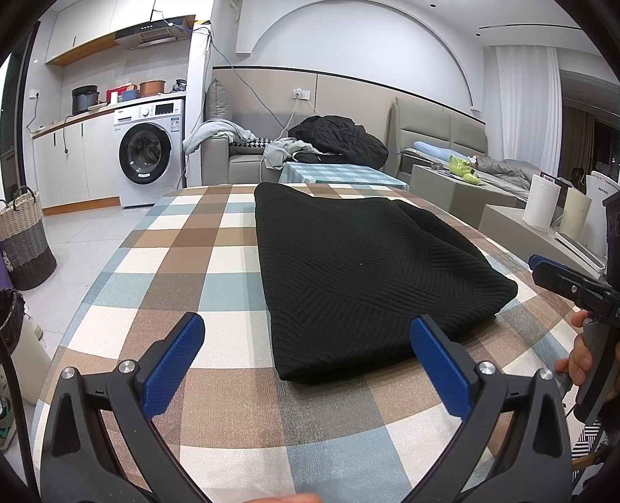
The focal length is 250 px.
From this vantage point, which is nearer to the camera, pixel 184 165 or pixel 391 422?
pixel 391 422

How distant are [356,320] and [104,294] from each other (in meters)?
0.286

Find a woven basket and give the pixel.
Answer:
[22,240]

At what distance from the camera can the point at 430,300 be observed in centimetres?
24.3

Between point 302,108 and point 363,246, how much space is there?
8.080 ft

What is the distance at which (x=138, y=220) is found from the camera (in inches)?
64.23

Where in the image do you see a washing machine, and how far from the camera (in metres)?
(148, 153), 1.724 metres

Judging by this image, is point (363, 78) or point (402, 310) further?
point (363, 78)

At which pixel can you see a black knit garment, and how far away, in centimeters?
(361, 272), 29.0 centimeters

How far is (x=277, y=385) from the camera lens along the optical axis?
0.538 feet

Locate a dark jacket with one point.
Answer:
(337,137)

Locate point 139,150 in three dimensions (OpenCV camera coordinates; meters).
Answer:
(-1.535, -0.903, 1.688)

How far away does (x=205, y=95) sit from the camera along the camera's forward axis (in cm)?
165.4

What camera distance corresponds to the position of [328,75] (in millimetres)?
2191

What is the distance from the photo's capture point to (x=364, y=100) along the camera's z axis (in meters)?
2.443

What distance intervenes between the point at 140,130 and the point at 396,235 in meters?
2.190

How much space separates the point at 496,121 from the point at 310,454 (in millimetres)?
4772

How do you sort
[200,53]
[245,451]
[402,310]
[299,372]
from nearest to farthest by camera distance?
[245,451], [299,372], [402,310], [200,53]

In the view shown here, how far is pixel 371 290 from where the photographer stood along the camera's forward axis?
260 mm

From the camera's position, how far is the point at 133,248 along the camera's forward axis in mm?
309

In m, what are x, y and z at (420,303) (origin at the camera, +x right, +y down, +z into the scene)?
(0.118, 0.056, 0.240)

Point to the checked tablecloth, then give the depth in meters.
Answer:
(186, 248), 0.325 meters
